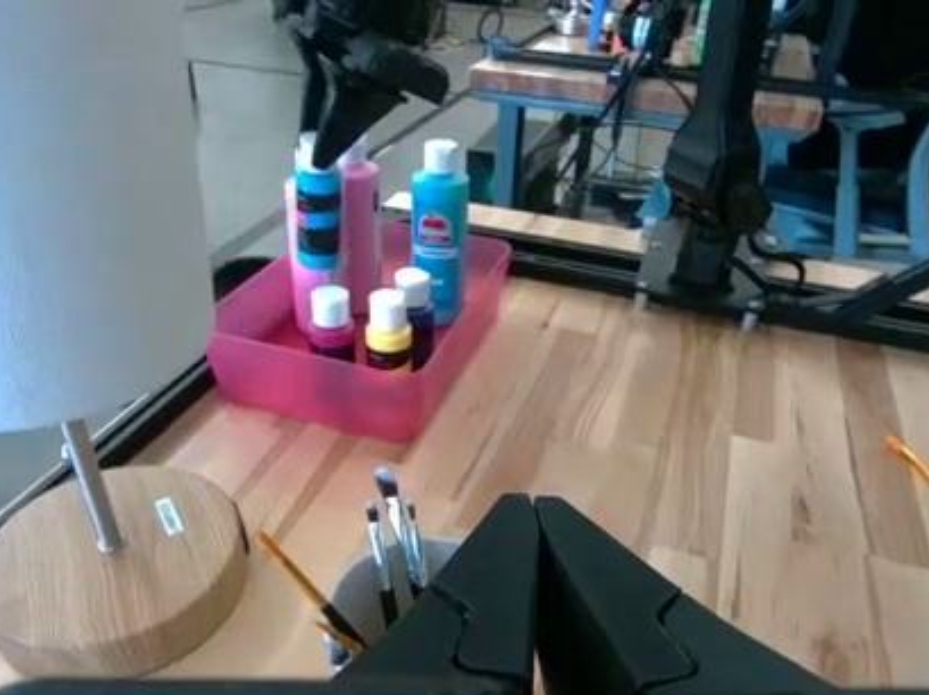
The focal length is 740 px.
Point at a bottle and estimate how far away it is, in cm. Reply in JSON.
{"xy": [439, 182], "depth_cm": 62.3}
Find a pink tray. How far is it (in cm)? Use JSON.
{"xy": [275, 378], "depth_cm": 55.2}
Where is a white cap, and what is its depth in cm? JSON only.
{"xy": [412, 280], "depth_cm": 55.2}
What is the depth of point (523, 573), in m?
0.079
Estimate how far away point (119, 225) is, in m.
0.266
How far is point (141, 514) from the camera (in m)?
0.435
